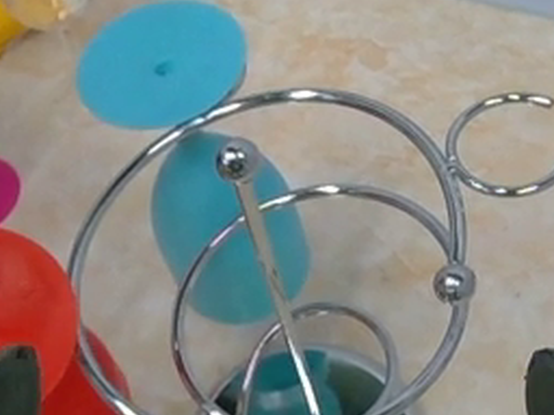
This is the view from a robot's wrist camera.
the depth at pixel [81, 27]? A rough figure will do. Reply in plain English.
From the look of it, pixel [81, 27] is 74 cm from the camera.
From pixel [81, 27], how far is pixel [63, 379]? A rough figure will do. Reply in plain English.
The distance separating pixel [81, 27] and pixel [63, 379] is roughly 49 cm.
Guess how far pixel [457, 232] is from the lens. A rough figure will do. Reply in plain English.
The estimated depth of pixel [457, 232] from the camera is 28 cm.
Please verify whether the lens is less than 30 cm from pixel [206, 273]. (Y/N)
N
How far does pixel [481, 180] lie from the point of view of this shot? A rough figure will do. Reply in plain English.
The distance from the camera to pixel [481, 180] is 59 cm.
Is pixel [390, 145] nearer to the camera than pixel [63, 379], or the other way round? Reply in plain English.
Comparing pixel [63, 379] and pixel [390, 145], the smaller distance from the camera belongs to pixel [63, 379].
